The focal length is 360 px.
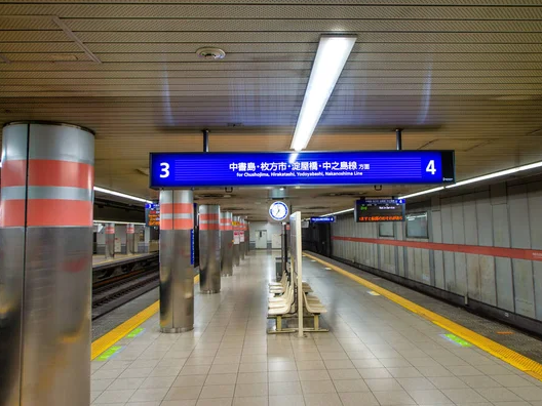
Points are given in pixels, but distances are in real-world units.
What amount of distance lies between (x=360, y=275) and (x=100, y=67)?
1559 centimetres

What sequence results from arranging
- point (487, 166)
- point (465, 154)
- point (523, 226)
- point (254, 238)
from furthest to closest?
point (254, 238) > point (523, 226) > point (487, 166) > point (465, 154)

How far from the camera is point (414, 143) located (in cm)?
500

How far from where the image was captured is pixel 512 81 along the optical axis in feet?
9.48

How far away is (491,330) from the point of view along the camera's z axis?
25.7 feet

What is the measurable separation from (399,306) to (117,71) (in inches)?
328

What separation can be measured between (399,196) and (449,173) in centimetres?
922

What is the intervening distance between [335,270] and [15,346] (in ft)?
48.9

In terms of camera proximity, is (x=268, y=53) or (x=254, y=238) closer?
(x=268, y=53)

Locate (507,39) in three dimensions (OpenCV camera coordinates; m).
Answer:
(1.52, -1.05, 2.27)

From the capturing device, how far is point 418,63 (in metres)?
2.60

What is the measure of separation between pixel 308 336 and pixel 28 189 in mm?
4969

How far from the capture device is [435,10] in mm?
1984

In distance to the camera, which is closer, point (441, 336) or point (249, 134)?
point (249, 134)

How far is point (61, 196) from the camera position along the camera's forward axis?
354 centimetres

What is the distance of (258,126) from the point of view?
164 inches

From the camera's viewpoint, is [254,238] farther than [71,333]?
Yes

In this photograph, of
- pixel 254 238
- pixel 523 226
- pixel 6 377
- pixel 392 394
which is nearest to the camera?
pixel 6 377

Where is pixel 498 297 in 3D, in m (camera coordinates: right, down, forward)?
(6.01, 2.51, 9.31)

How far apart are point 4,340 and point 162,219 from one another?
394cm

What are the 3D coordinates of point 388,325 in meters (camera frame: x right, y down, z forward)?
(2.35, 2.45, 7.10)

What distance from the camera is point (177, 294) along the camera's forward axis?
23.3 feet

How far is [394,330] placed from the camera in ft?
22.1
